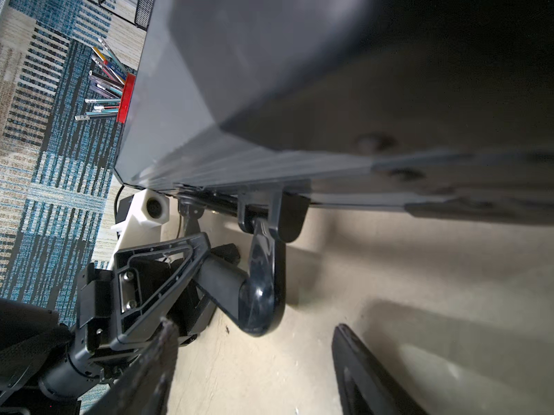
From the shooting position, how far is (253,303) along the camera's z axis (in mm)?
116

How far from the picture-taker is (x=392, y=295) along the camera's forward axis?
0.102 meters

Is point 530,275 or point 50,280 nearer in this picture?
point 530,275

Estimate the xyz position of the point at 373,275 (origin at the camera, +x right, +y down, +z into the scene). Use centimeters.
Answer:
(4.3, 2.8, 10.9)

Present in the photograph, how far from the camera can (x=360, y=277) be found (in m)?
0.113

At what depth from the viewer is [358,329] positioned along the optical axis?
10.9 centimetres

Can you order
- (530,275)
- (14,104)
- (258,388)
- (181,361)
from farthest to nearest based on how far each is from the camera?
(14,104), (181,361), (258,388), (530,275)

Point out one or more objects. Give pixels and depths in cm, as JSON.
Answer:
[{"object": "handle", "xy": [260, 287], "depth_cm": 11.3}]

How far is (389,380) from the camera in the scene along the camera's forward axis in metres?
0.069

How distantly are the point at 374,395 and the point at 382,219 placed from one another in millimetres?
65

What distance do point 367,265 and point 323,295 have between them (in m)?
0.029

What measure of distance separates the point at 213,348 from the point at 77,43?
27.31 inches

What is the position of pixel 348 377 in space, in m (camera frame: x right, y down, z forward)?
(0.025, 0.056, 0.085)

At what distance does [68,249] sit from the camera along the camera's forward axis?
512 millimetres

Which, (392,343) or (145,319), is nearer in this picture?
(392,343)

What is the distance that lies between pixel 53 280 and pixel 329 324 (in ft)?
2.205

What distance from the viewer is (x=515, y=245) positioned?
0.079 metres

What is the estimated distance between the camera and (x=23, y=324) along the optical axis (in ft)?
0.535
